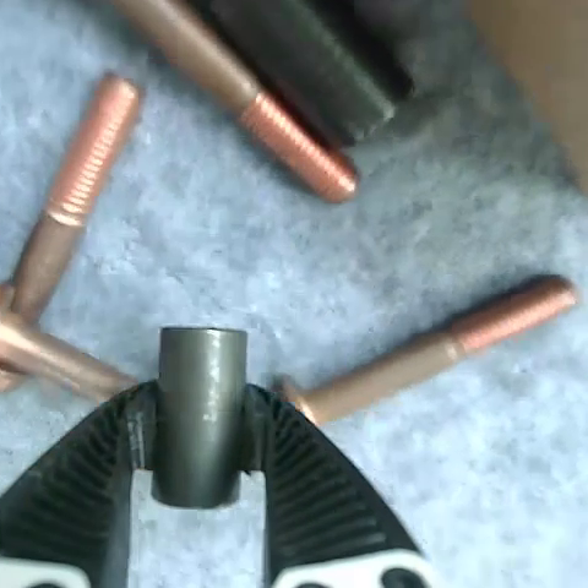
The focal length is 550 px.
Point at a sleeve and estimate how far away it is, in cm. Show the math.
Location: (201, 361)
Edges: (194, 508), (205, 327)
Apparent span = √((205 − 194)² + (508 − 327)²) = 181 px
Real span ≈ 3.7 cm
Depth = focal length × real span / apparent span = 550 × 3.7 / 181 = 11.2 cm
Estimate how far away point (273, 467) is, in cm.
9.9
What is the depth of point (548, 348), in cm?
13.4
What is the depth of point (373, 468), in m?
0.15
